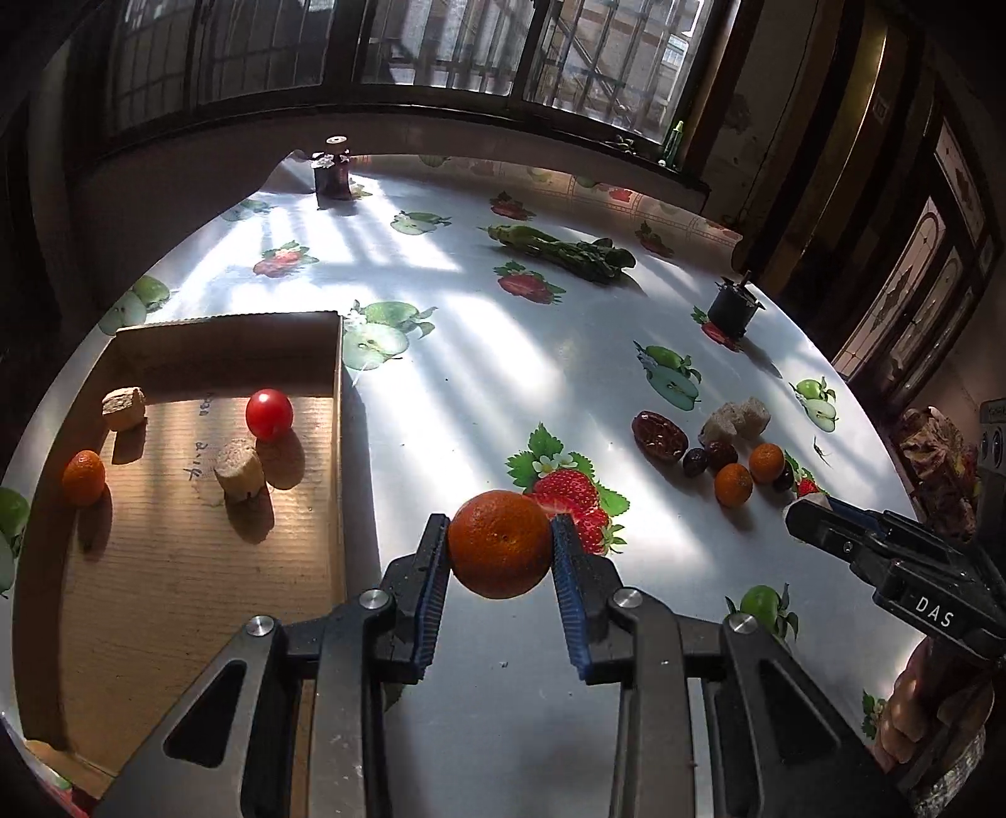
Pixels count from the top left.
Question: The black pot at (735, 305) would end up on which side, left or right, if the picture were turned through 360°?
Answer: Right

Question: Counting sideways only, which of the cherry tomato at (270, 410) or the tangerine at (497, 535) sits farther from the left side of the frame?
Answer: The tangerine

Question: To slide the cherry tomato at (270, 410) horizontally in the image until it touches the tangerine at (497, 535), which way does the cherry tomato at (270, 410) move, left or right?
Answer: Right

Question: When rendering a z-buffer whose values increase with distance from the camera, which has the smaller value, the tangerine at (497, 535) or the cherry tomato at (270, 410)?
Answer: The tangerine

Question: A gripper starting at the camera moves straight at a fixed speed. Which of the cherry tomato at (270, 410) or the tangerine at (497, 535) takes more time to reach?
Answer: The cherry tomato

